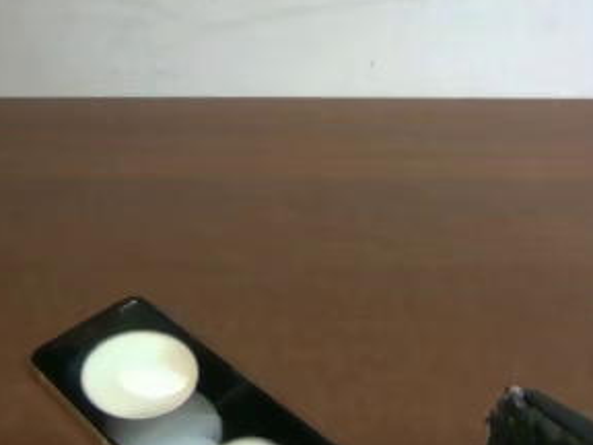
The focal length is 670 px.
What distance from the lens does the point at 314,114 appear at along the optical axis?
0.59 meters

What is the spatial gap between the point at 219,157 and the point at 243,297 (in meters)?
0.17

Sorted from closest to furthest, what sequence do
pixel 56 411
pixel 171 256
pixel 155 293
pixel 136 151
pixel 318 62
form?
pixel 56 411 → pixel 155 293 → pixel 171 256 → pixel 136 151 → pixel 318 62

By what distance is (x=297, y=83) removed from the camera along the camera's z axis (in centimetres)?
61.4

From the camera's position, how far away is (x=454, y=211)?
476 mm

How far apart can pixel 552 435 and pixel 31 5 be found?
0.57 meters

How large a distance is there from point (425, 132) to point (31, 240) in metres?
0.33

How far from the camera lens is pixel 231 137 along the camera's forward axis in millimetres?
549

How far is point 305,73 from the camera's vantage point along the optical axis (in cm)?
61.0

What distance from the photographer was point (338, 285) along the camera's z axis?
0.40 m

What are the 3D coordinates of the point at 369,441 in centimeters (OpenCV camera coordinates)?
(3.1, 9.7, 31.1)

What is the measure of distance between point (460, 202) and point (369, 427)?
0.704ft

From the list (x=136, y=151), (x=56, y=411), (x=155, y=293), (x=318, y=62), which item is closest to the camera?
(x=56, y=411)

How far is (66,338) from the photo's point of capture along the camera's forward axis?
0.34 meters

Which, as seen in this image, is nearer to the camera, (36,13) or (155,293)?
(155,293)

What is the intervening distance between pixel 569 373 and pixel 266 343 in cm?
14.9

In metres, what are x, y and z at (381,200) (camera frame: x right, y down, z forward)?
(0.058, -0.016, 0.483)

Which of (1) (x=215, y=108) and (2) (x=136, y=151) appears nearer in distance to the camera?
(2) (x=136, y=151)

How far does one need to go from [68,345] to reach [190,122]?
0.28 meters

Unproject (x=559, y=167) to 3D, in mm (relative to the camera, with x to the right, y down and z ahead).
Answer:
(195, -42, 539)

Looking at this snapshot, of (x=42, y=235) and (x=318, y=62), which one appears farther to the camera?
(x=318, y=62)

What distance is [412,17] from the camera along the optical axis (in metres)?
0.59

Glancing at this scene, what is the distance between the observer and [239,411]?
0.31 metres
